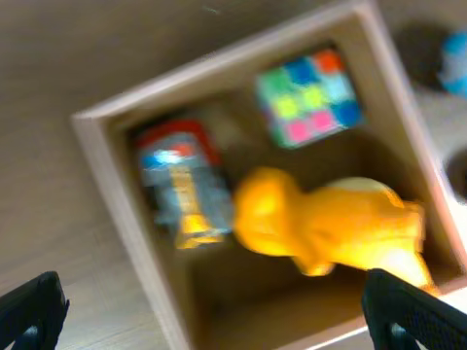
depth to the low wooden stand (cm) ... low wooden stand not found
